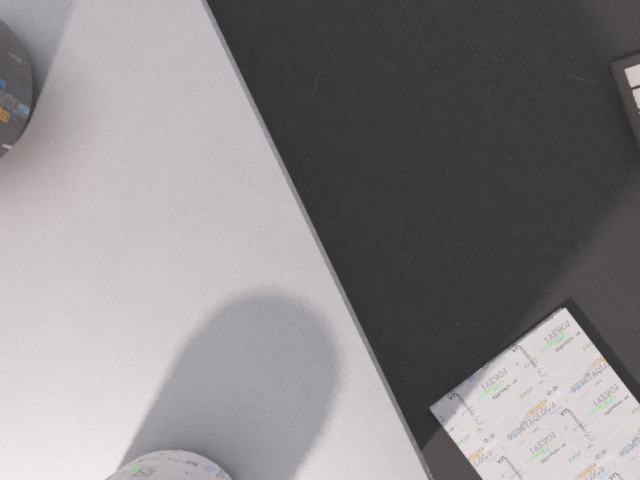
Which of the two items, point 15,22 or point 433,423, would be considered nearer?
point 15,22

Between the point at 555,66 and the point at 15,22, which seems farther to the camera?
the point at 555,66

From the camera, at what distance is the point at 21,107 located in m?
0.581

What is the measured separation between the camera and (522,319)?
106.8 cm

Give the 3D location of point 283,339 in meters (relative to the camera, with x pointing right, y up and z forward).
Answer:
(-0.017, -0.047, 0.591)

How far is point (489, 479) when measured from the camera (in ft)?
3.410

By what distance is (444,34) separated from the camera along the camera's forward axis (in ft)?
3.553

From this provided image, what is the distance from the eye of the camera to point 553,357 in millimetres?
1043

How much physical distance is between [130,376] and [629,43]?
64.4cm

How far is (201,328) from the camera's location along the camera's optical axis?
0.593 meters

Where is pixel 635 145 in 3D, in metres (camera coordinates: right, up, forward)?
(0.268, 0.080, 1.070)

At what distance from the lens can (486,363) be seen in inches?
42.00

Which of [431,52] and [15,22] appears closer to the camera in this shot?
[15,22]

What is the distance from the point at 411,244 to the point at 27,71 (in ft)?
1.763

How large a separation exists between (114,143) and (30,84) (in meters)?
0.048

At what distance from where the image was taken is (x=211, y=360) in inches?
23.30

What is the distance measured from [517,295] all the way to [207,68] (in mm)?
535

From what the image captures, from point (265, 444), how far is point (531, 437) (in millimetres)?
498

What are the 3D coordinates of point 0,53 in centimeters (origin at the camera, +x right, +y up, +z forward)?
(-13.8, 8.1, 54.4)

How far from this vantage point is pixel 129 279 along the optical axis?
59.5 centimetres

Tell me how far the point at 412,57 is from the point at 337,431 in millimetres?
557
